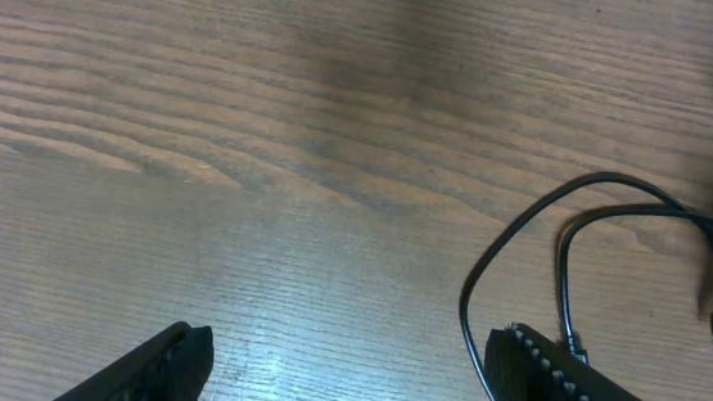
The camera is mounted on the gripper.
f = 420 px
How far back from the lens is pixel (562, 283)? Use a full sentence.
From the viewpoint of this photo, pixel (562, 283) is 24.9 cm away.

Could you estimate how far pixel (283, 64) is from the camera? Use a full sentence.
The camera's distance to pixel (283, 64) comes out to 25.2 cm.

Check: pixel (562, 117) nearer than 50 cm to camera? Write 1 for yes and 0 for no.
1

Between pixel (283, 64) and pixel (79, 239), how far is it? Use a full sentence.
Between pixel (79, 239) and pixel (283, 64), the distance is 16.1 cm.

